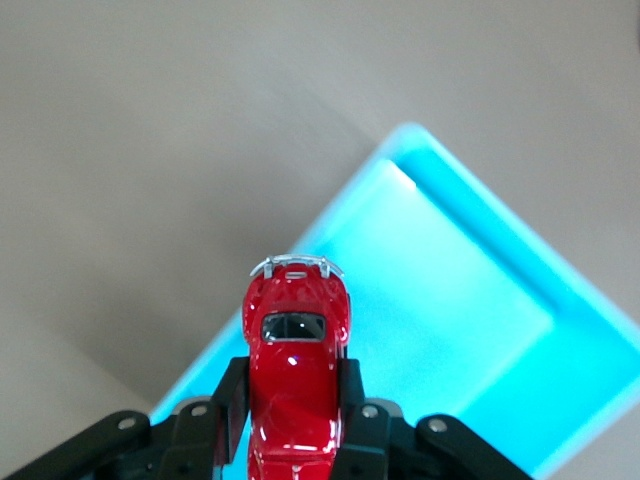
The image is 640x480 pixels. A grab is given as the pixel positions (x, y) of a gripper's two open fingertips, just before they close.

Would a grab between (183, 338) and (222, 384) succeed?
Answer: Yes

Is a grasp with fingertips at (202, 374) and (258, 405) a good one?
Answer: No

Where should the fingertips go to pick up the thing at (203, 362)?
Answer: [[191, 348], [219, 368]]

